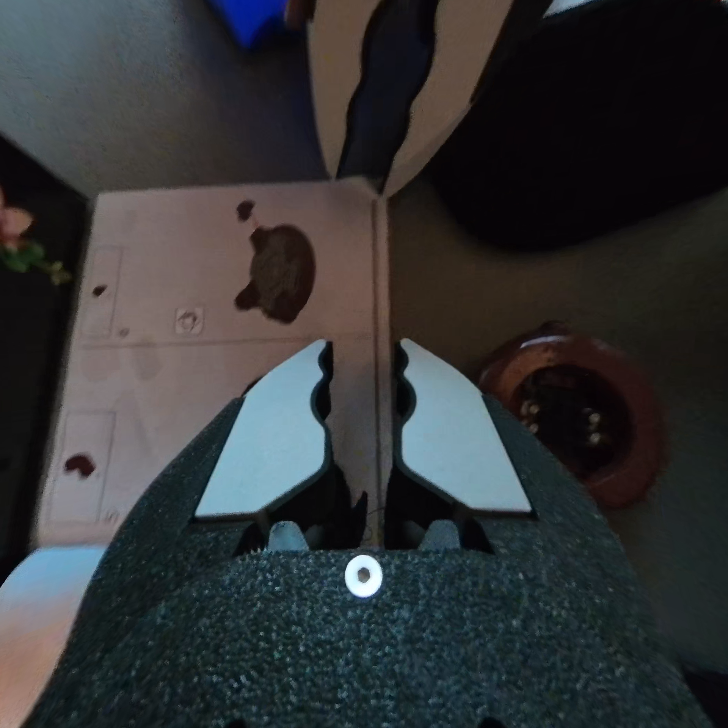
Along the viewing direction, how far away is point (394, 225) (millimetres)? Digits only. 173
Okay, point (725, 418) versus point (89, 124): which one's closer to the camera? point (725, 418)
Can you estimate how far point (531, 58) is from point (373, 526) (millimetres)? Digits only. 258
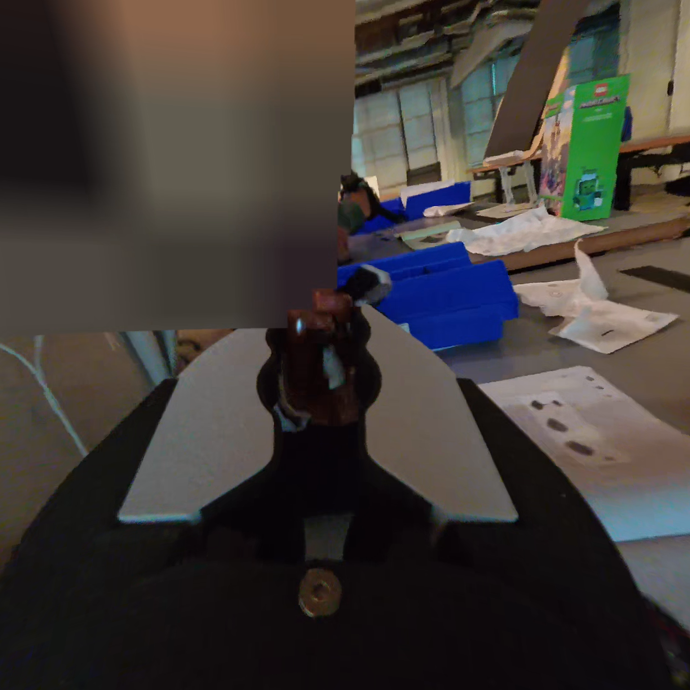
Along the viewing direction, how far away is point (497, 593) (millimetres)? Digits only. 51
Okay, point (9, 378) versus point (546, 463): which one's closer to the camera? point (546, 463)
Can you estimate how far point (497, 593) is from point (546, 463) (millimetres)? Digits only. 32
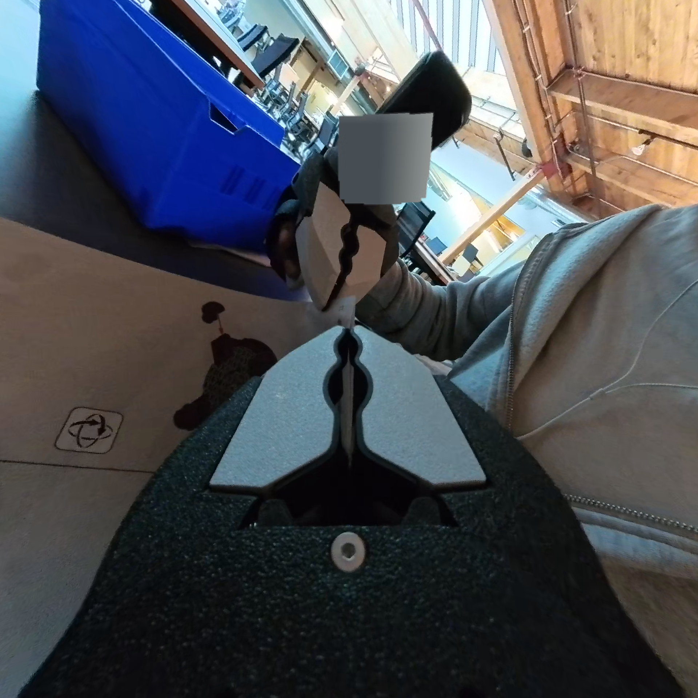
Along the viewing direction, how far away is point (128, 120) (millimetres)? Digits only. 202
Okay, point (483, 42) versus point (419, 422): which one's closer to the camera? point (419, 422)
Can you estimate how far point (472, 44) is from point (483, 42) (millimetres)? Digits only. 203
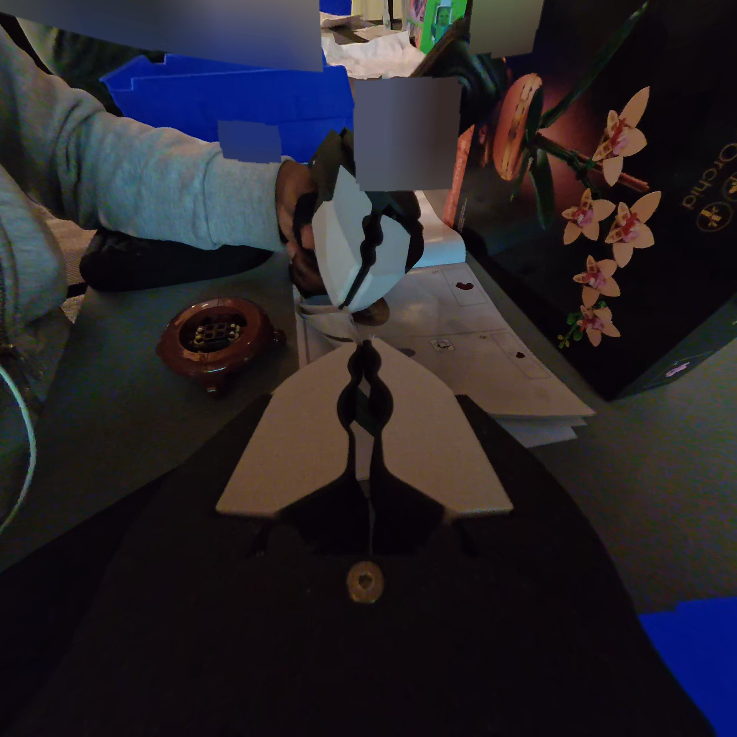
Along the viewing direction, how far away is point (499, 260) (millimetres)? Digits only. 286
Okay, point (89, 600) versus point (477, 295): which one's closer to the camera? point (89, 600)
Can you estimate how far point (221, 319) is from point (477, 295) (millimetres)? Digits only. 225
